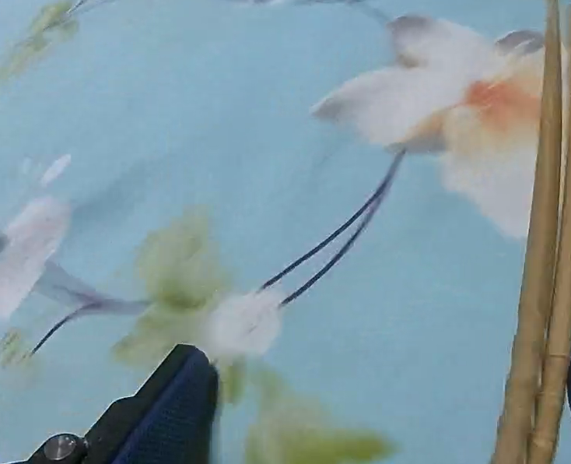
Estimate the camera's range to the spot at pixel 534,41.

Somewhere near 17.3 centimeters.

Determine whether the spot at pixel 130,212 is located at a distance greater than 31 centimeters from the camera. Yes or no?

no

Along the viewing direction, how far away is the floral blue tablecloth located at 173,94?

18.9 centimeters or so.

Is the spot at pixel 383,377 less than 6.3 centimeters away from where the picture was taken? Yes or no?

no

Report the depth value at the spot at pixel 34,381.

Roughly 13.5 centimeters.

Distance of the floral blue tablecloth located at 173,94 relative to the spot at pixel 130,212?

I get 5.7 centimeters.

